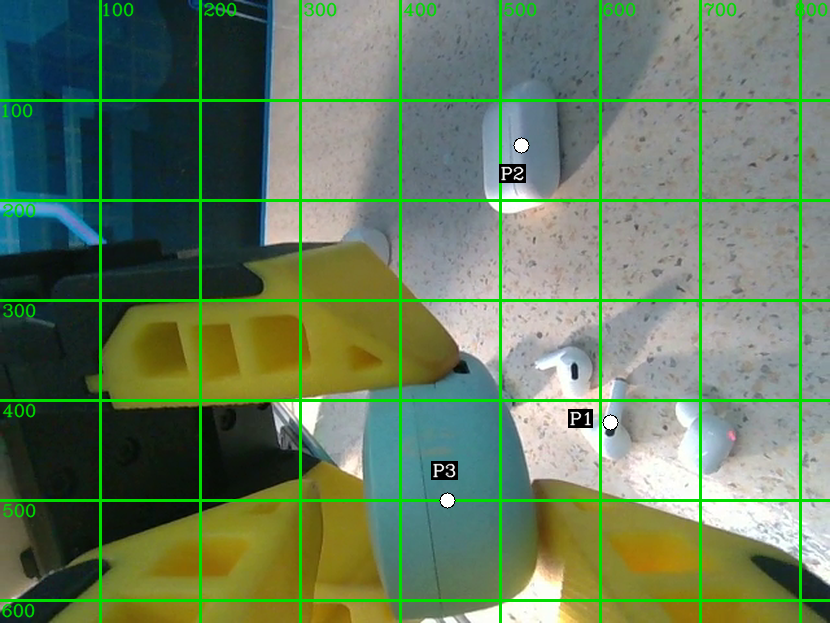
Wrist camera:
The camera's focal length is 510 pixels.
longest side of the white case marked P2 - 6 centimetres
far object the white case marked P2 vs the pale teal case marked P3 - the white case
